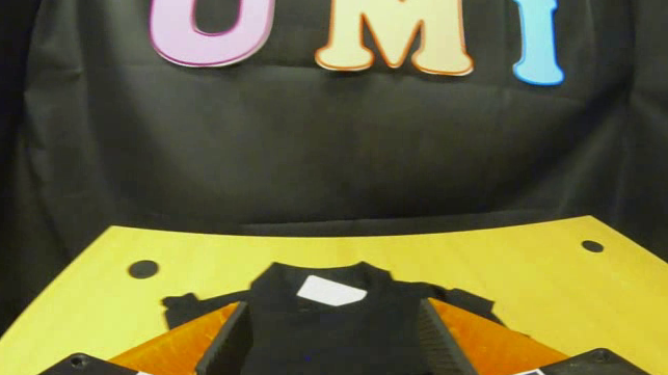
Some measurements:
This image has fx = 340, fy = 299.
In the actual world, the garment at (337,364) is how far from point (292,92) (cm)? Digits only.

52.0

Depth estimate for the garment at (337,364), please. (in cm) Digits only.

25.0

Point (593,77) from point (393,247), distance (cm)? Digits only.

75.6

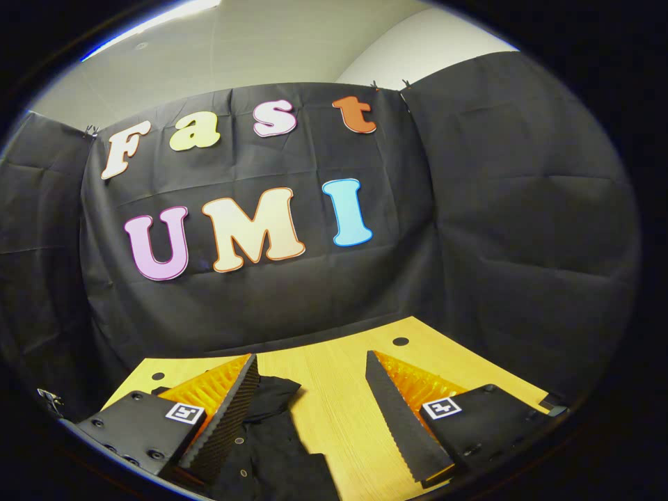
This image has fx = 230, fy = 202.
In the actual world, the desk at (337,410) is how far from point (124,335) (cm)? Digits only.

94.8

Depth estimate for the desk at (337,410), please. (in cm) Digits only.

38.6

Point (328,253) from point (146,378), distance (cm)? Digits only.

85.4

